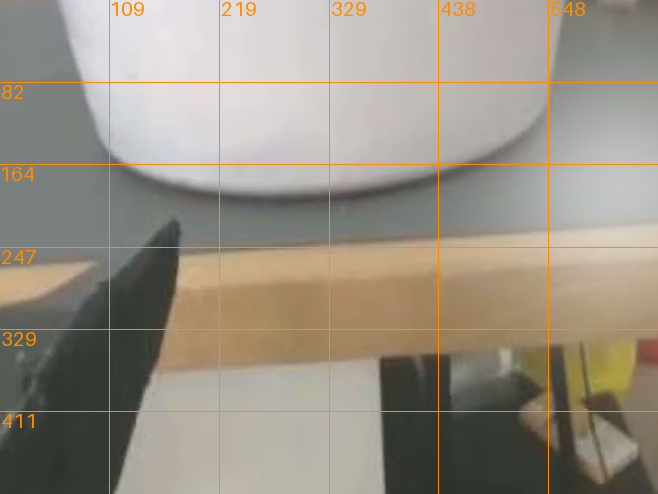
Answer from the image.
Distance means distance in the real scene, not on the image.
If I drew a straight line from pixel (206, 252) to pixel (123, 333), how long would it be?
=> 14.4 cm
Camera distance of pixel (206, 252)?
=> 26.0 cm
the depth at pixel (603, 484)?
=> 124.8 cm
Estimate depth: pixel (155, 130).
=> 28.1 cm
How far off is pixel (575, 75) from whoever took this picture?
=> 37.3 cm
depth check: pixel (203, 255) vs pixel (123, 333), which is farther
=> pixel (203, 255)
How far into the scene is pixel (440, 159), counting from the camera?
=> 28.2 cm
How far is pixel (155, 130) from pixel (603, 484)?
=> 114.7 cm
